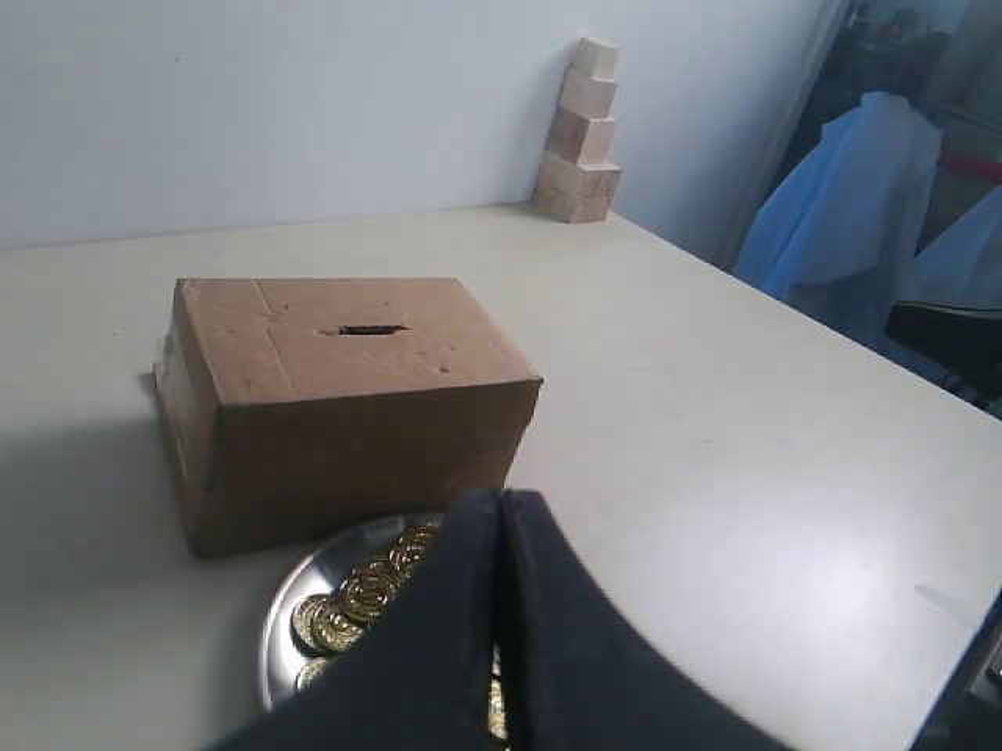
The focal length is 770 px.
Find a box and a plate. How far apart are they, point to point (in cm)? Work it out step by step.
Box: at (337, 399), depth ≈ 40.4 cm
Plate: at (279, 625), depth ≈ 38.5 cm
Gap across the image ≈ 11.3 cm
Depth gap = 40.4 - 38.5 = 1.9 cm
Total distance = √(gap across the image² + depth gap²) = √(11.3² + 1.9²) = 11.5 cm
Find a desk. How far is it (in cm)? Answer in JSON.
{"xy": [705, 440], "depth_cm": 65.3}
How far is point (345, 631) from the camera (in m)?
0.40
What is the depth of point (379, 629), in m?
0.08
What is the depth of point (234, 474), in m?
0.40
